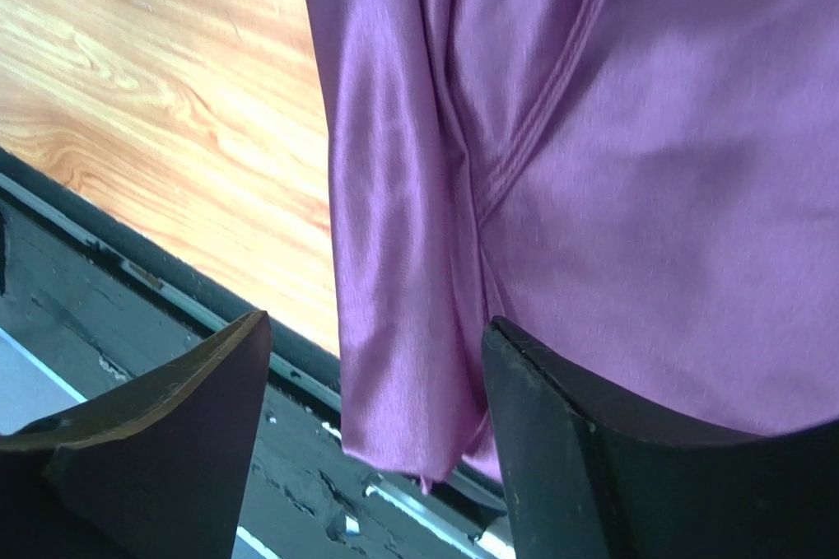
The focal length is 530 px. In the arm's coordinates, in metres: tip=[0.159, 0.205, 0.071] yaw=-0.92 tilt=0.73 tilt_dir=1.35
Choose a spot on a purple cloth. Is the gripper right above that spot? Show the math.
Purple cloth: pixel (622, 132)
Spot straight below the gripper: (450, 265)
Gap right in the picture ≈ 0.050 m
Gap up in the picture ≈ 0.050 m
Picture right, in the arm's axes = (cos(yaw), sin(yaw)) = (cos(-0.92), sin(-0.92)) = (0.606, -0.796)
Picture up, in the arm's axes = (-sin(yaw), cos(yaw)) = (0.796, 0.606)
Move = gap right · picture right + gap up · picture up = 0.050 · (0.606, -0.796) + 0.050 · (0.796, 0.606) = (0.070, -0.010) m
Target = tip + move = (0.159, 0.205) + (0.070, -0.010) = (0.229, 0.195) m
Distance to move = √(0.070² + (-0.010)²) = 0.071 m
Lined up (within 0.02 m)? 0.071 ≥ 0.02, so no
